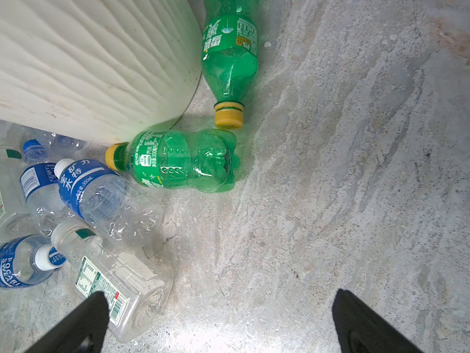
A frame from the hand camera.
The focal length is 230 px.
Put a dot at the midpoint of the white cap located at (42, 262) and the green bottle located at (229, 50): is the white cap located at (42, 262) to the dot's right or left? left
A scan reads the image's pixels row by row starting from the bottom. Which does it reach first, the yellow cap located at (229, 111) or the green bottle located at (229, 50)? the yellow cap
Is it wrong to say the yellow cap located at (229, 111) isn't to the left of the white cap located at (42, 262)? no
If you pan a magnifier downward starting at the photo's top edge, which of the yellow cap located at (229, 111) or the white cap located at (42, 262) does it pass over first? the yellow cap
